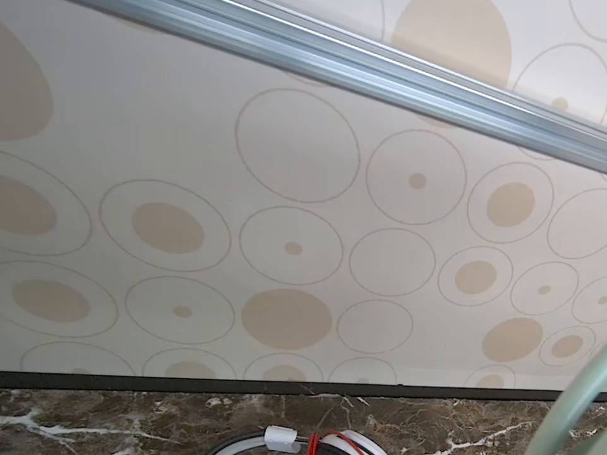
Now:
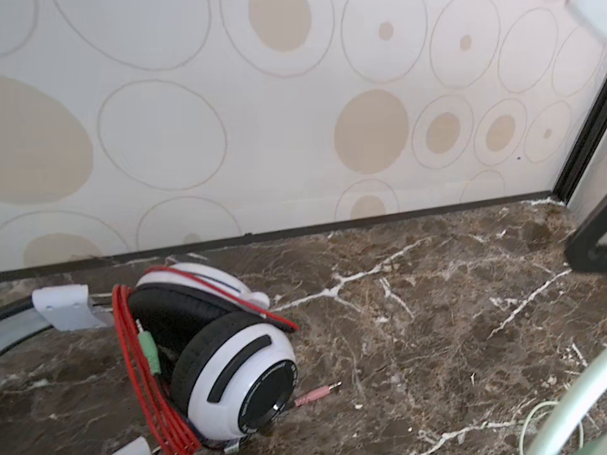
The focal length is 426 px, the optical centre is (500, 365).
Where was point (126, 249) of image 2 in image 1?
[320, 380]
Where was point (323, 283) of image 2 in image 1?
[438, 445]
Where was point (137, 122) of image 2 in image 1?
[362, 318]
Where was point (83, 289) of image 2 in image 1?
[293, 433]
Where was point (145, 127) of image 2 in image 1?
[365, 321]
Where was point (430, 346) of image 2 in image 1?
out of view
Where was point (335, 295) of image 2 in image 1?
out of view
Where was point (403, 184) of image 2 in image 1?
[524, 371]
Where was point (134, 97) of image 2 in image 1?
[367, 307]
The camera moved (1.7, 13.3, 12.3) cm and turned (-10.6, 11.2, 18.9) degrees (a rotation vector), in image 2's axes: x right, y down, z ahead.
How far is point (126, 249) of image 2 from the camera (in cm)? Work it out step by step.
Same point in image 1: (320, 380)
Lens distortion: small, but non-square pixels can throw off triangulation
Estimated depth ≈ 46.1 cm
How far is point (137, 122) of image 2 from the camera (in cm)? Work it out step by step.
Same point in image 1: (362, 318)
Lens distortion: small, but non-square pixels can throw off triangulation
Estimated depth ≈ 39.5 cm
